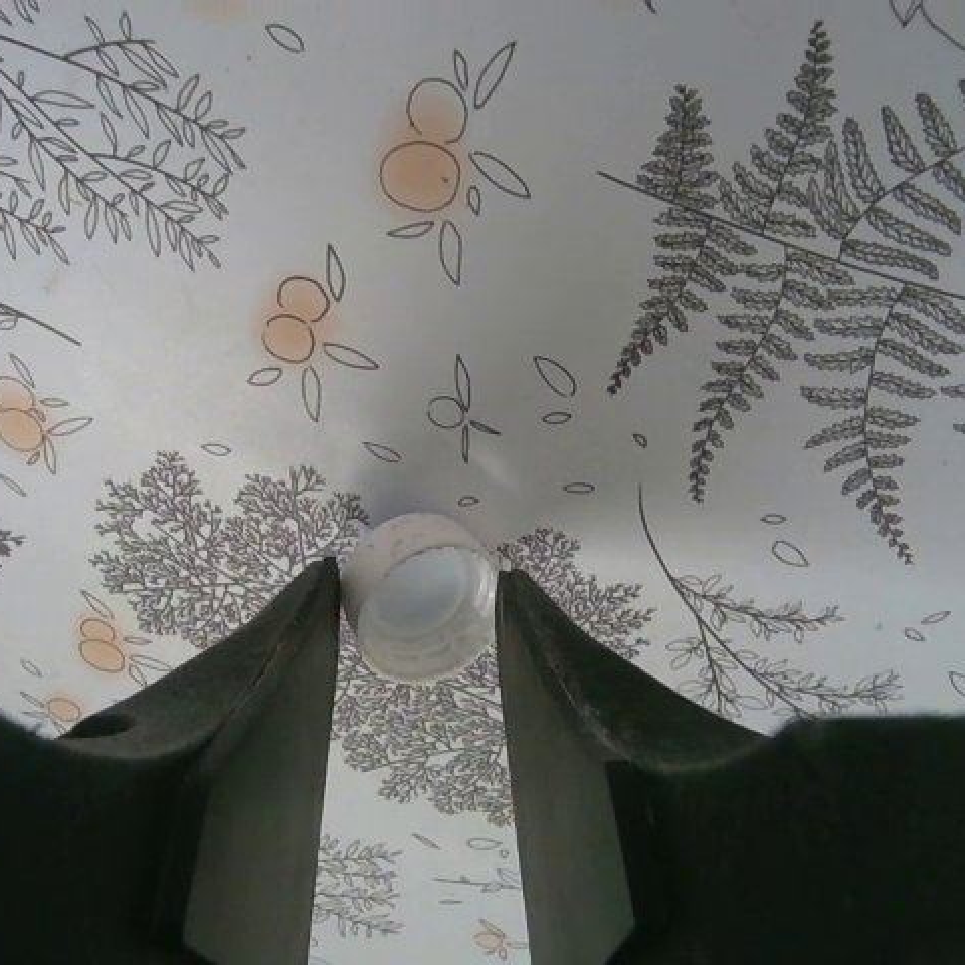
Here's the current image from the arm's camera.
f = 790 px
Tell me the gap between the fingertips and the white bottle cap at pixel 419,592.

roughly 4 mm

